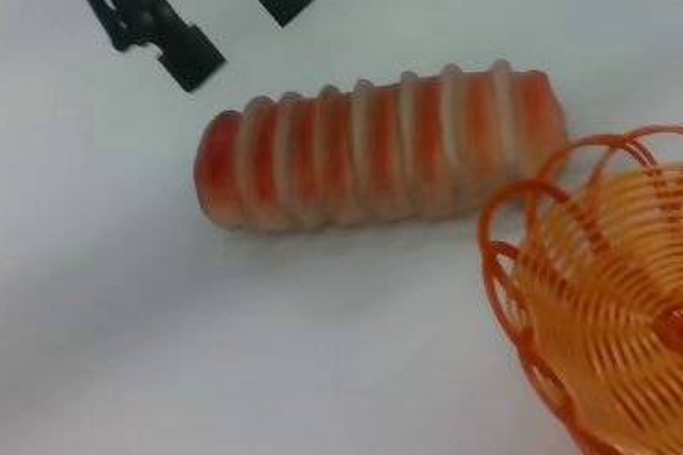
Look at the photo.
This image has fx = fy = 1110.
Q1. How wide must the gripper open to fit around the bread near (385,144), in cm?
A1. 6.0 cm.

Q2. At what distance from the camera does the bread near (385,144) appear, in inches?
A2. 17.8 in.

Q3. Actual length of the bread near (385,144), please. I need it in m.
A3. 0.157 m.

